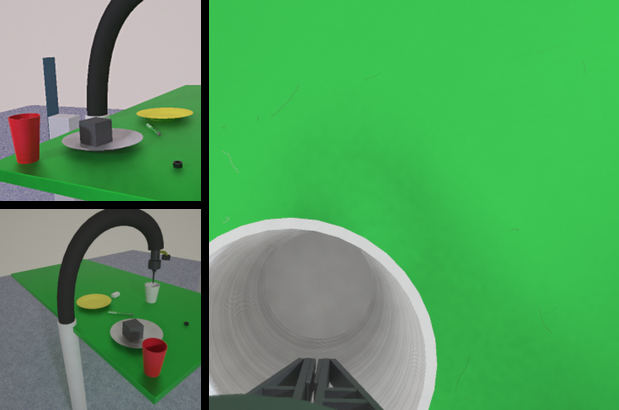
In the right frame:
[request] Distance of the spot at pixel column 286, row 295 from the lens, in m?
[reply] About 0.235 m
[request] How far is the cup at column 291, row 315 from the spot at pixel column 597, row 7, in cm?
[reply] About 20.1 cm
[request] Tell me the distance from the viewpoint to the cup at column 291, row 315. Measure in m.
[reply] About 0.236 m
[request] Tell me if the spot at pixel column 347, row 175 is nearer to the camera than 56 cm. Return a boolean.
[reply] True
